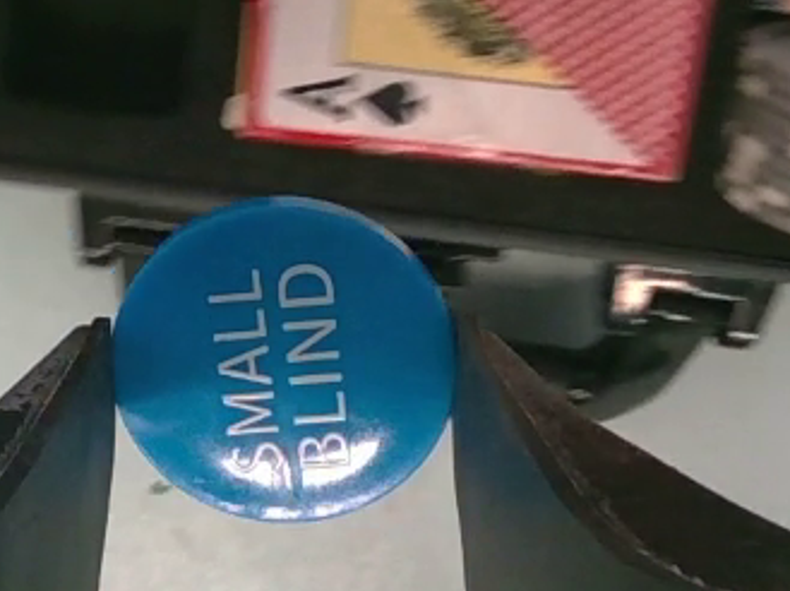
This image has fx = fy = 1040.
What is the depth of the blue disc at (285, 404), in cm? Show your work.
Actual span: about 4.4 cm
Edge pixels: (285, 198), (285, 520)
Apparent span = 520 - 198 = 322 px
Distance = focal length * actual span / apparent span = 1040 * 4.4 / 322 = 14.2 cm
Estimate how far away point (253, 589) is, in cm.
30.0
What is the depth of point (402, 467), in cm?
14.2
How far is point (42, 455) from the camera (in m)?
0.098
